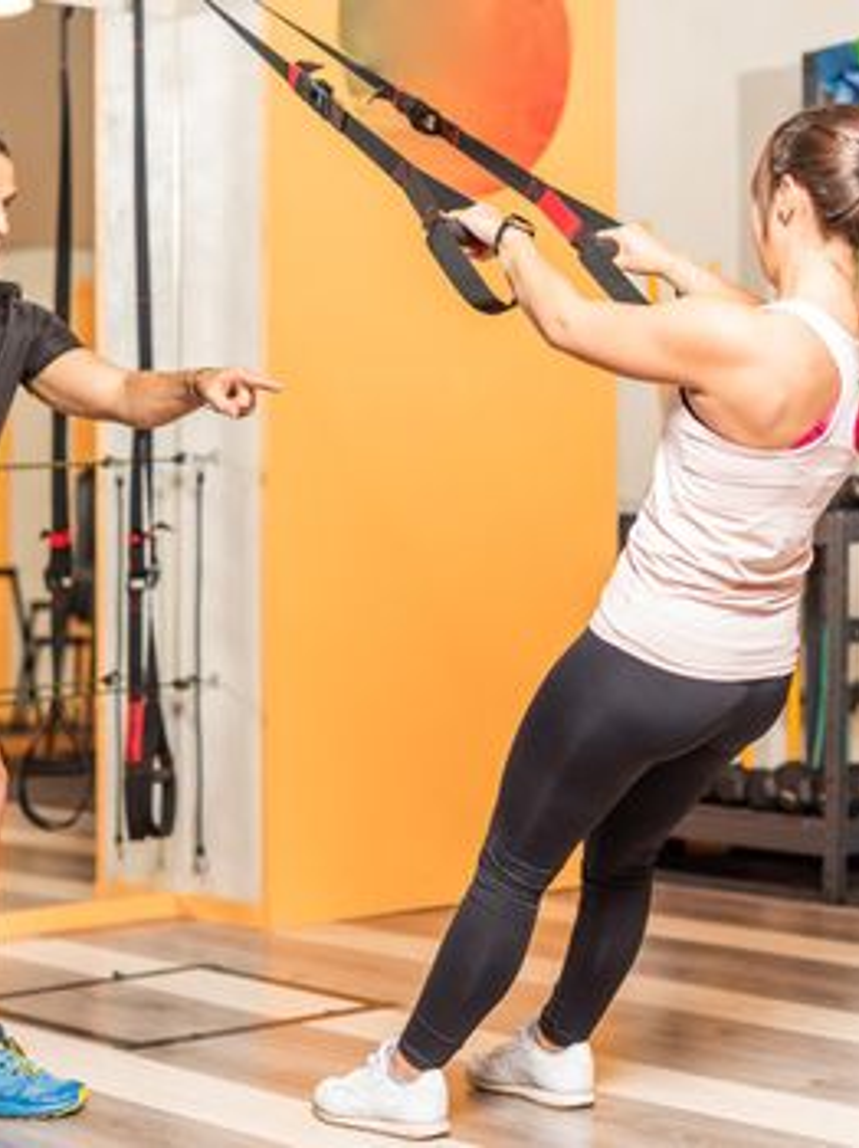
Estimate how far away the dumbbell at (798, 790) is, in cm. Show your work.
Endpoints: (798, 760), (798, 813)
Physical size ≈ 12.2 cm
Size in the image = 813 − 760 = 53 px
Focal length ≈ 2340 px
Distance from the camera = focal length × physical size / size in the image = 2340 × 12.2 / 53 = 538.6 cm
